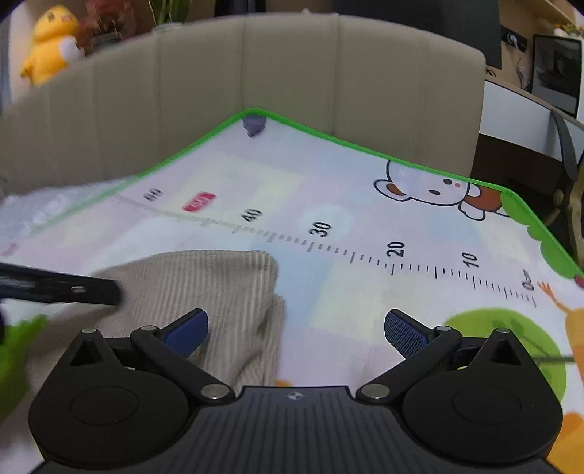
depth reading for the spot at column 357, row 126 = 494 mm
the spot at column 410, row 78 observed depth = 431 mm
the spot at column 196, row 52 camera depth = 413 mm
